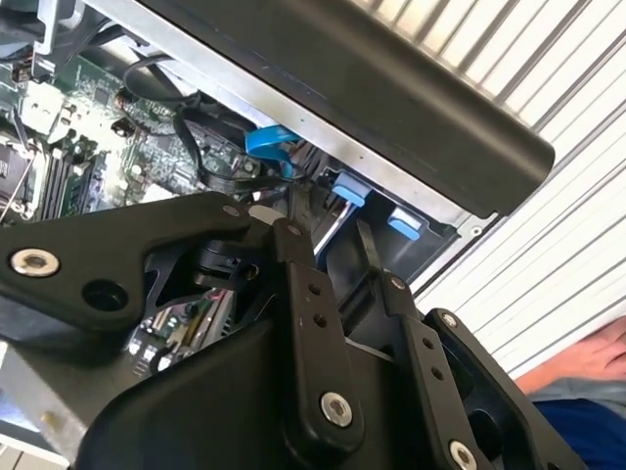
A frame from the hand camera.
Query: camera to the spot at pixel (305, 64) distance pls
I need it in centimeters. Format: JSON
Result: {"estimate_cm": 14}
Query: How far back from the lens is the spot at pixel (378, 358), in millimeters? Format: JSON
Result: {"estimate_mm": 99}
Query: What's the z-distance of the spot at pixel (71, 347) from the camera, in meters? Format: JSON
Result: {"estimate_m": 0.07}
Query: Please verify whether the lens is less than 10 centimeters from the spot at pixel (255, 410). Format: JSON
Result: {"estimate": true}
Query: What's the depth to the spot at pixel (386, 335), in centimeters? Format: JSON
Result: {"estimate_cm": 11}
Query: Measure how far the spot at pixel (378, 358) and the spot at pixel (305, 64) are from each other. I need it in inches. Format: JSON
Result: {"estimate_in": 4}
